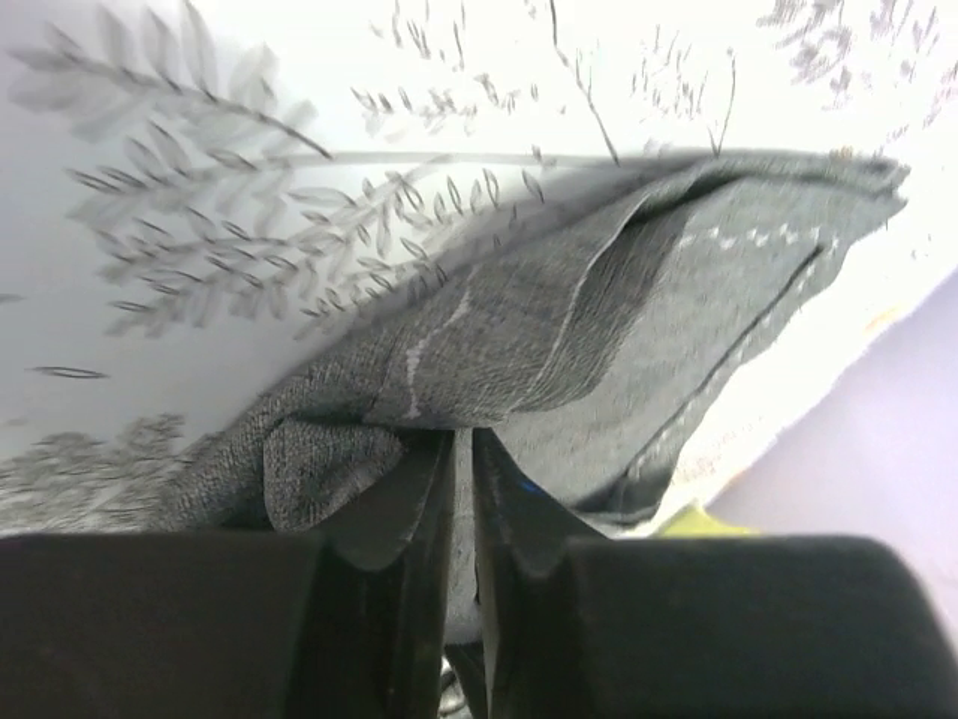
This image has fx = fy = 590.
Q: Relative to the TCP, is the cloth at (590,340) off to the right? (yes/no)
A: Yes
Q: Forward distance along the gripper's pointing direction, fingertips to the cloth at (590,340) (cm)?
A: That'd be 1.2 centimeters.
